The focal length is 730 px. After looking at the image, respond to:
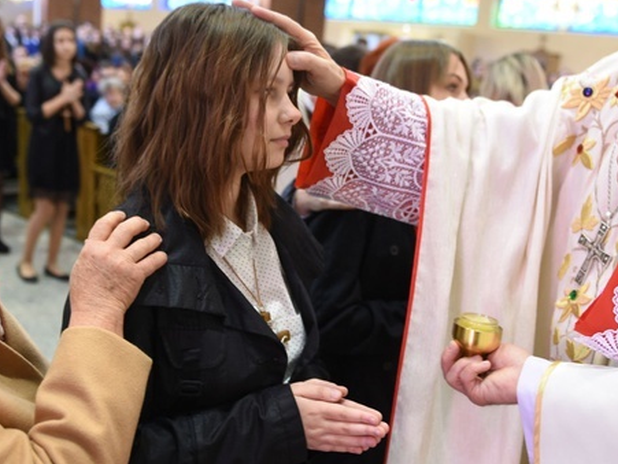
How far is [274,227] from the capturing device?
5.27ft

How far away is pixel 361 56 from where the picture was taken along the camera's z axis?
3898mm

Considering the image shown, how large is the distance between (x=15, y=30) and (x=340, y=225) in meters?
13.7

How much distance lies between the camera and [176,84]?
4.39 feet

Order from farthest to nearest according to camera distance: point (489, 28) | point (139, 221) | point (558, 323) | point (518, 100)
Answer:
point (489, 28)
point (518, 100)
point (558, 323)
point (139, 221)

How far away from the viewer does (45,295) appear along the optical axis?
4.52 metres

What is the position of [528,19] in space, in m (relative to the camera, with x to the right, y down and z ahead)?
(4.46, -4.32, 15.04)

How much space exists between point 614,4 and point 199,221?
1451 cm

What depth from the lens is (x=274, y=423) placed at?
1.28m

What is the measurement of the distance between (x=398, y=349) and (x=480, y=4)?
48.2 ft

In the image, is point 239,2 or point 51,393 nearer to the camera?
point 51,393

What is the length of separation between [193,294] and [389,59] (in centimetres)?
176

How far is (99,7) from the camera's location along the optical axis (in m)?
13.7

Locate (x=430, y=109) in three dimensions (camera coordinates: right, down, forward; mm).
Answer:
(279, -281, 1687)

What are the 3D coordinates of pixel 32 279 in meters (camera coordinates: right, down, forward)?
(-1.81, 0.31, 4.73)

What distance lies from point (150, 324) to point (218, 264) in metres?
0.21

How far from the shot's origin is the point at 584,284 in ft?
4.84

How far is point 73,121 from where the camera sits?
508 cm

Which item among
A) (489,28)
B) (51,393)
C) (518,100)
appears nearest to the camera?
(51,393)

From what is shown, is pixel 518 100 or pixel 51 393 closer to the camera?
pixel 51 393

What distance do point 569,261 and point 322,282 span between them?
0.78 meters

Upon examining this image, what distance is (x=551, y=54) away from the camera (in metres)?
14.6
